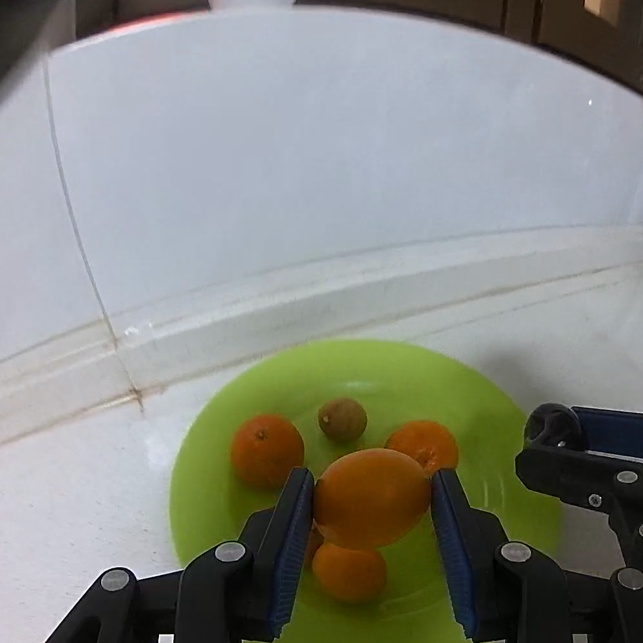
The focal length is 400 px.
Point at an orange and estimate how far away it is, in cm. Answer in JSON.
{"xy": [371, 497], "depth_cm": 10.7}
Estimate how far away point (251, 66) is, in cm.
16.5
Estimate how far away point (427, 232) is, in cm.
31.1
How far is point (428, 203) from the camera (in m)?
0.291
